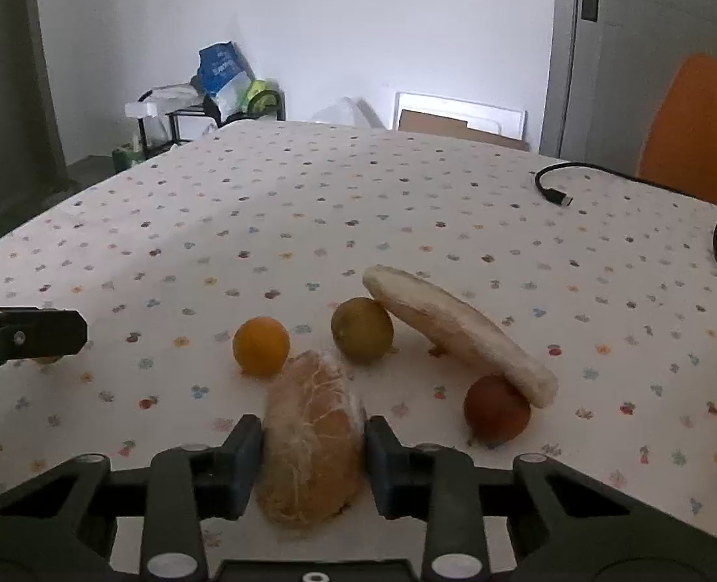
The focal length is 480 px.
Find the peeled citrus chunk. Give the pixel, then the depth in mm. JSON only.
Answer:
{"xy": [310, 439], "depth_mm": 118}

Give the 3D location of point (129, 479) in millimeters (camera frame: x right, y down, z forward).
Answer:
(-43, 36, 79)

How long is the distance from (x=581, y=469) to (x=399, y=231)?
0.19 meters

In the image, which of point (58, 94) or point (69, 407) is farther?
point (58, 94)

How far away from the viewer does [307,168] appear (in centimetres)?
40.0

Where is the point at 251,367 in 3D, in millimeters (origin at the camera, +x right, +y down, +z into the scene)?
(-44, 31, 194)

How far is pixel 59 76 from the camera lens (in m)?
2.07

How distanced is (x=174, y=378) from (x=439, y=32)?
161.5 centimetres

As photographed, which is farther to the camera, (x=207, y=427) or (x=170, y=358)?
(x=170, y=358)

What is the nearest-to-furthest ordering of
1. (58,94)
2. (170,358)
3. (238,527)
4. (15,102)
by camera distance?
(238,527) → (170,358) → (15,102) → (58,94)

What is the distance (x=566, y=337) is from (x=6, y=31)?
2.75 meters

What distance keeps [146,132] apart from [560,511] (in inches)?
89.67

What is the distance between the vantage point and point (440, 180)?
0.38 m

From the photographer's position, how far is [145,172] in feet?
1.31

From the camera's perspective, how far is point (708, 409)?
179 millimetres

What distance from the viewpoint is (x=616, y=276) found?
27.3 cm

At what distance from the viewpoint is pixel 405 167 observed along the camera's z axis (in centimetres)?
40.5

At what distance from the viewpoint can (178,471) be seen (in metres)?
0.08
